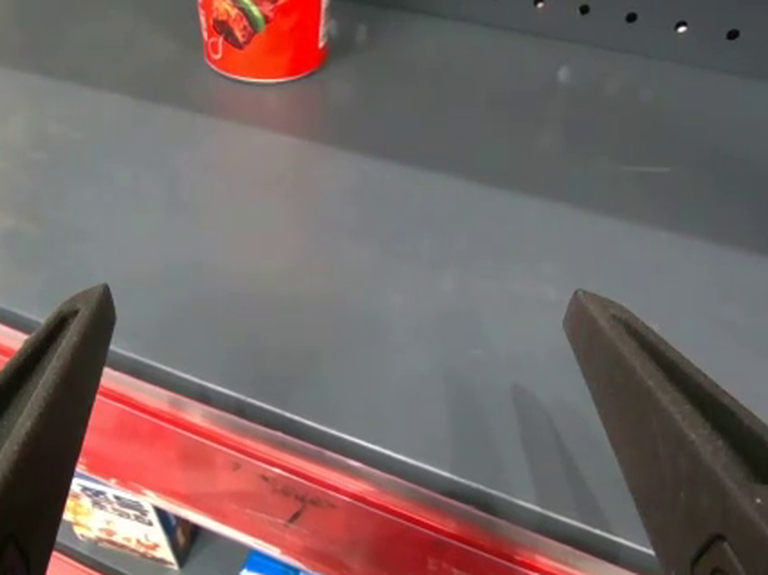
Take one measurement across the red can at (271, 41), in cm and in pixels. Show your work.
Actual size ~ 7.1 cm
Edge pixels: (202, 41), (325, 41)
Size in pixels = 325 - 202 = 123 px
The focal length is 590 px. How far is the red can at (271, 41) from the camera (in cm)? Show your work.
Depth = focal length * actual size / size in pixels = 590 * 7.1 / 123 = 34.1 cm
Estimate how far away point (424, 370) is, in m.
0.222
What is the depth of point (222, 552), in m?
0.577
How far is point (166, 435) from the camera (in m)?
0.216
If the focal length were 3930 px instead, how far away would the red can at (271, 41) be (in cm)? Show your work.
Depth = focal length * actual size / size in pixels = 3930 * 7.1 / 123 = 226.9 cm
